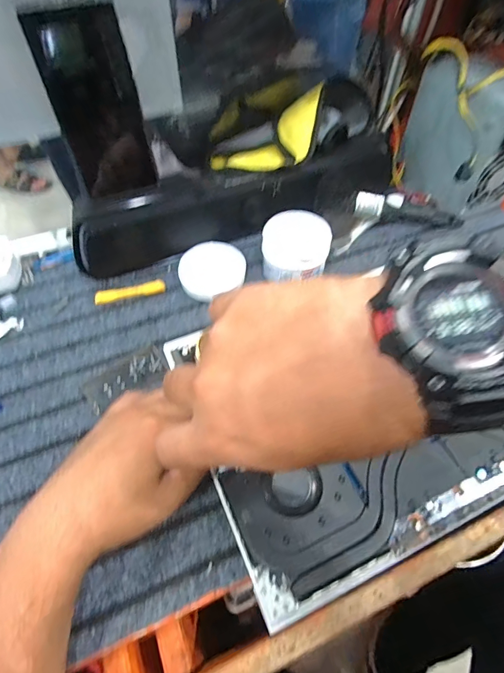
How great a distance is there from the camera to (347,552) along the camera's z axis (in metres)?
0.288

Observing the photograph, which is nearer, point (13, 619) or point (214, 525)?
point (13, 619)

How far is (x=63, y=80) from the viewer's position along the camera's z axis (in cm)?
35.8

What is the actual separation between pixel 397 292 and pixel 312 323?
0.119 feet

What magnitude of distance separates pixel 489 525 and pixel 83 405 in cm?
36.9

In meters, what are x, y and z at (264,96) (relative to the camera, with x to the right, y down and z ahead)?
(0.017, -0.333, 0.529)

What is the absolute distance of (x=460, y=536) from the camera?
1.019ft

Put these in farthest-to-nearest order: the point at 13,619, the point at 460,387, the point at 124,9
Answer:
the point at 124,9
the point at 13,619
the point at 460,387

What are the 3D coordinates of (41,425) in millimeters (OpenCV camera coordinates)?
(-198, 83, 361)

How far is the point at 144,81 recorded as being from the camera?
1.270 feet

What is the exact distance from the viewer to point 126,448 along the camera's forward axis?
0.240m

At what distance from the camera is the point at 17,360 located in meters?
0.401

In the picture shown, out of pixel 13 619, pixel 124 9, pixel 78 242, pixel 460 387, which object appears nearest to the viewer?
pixel 460 387

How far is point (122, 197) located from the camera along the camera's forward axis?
0.423 meters

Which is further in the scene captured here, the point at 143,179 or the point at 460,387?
the point at 143,179

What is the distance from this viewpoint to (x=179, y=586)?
287 mm

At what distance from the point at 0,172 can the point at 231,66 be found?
1608 millimetres

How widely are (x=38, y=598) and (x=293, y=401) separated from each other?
18.4 centimetres

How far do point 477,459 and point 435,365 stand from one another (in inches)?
10.58

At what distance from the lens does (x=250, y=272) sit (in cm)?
47.2

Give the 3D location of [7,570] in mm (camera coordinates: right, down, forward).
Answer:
(-135, 129, 213)

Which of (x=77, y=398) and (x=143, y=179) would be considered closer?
(x=77, y=398)

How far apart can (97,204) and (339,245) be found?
0.292 metres
